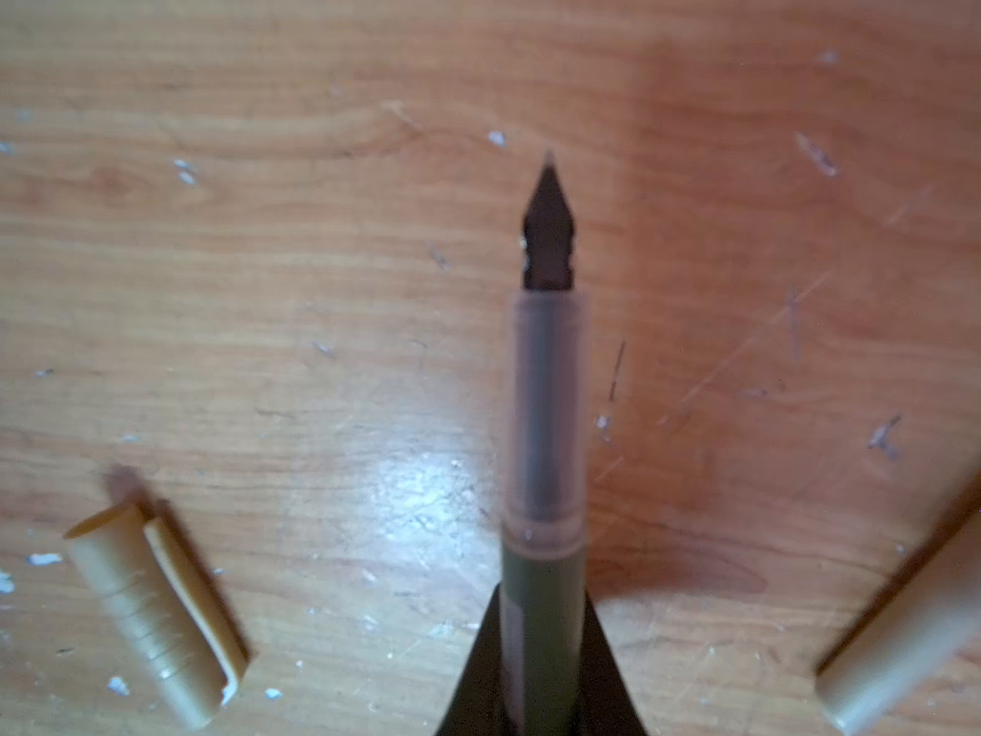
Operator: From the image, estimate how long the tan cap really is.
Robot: about 5.6 centimetres
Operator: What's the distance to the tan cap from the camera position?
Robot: about 10.2 centimetres
